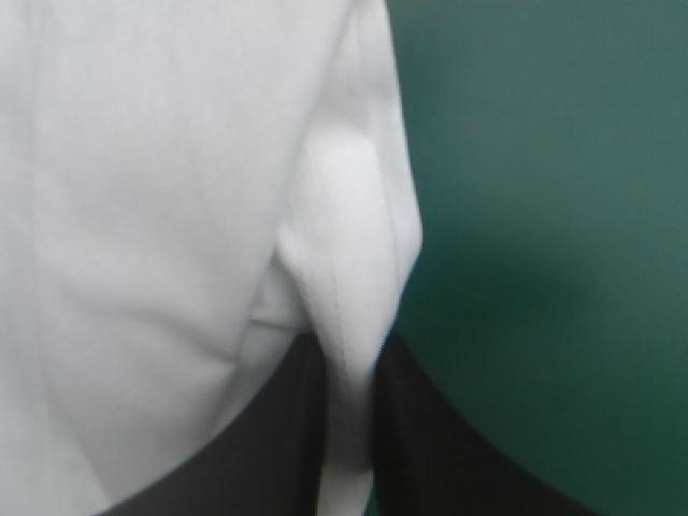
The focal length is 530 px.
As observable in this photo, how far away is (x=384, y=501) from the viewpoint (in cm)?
10.0

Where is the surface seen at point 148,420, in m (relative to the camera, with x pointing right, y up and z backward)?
(-0.045, -0.044, -0.125)

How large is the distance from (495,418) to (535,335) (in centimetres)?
2.3

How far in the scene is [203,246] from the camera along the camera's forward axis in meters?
0.112

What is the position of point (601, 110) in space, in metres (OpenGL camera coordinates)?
(0.050, 0.024, -0.104)

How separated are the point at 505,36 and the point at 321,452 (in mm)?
90

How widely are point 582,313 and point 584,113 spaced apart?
4.3 cm

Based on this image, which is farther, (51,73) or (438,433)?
(51,73)

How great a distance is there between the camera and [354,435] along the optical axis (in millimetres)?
115

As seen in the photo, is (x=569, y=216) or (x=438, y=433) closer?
(x=438, y=433)

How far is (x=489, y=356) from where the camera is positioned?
12.0 cm

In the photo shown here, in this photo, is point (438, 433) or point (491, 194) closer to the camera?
point (438, 433)

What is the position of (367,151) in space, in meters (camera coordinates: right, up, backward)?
(0.005, 0.016, -0.106)

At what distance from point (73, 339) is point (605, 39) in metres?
0.126

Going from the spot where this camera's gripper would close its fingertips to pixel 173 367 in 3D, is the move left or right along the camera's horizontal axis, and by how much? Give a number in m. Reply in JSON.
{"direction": "left", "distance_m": 0.039}

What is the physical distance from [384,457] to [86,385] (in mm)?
71

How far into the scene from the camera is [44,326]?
11.9 centimetres

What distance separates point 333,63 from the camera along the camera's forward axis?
0.101 meters

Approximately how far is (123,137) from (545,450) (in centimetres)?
11.7

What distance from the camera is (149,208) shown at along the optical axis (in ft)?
0.363

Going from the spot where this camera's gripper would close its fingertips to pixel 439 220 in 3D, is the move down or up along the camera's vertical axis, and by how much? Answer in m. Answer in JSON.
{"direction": "up", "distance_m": 0.035}

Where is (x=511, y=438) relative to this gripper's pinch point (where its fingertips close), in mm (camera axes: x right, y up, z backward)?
(38, -16, -4)

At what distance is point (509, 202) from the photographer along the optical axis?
4.33 inches

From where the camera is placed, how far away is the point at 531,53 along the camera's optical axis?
102 millimetres

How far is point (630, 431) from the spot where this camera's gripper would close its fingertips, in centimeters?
6.6
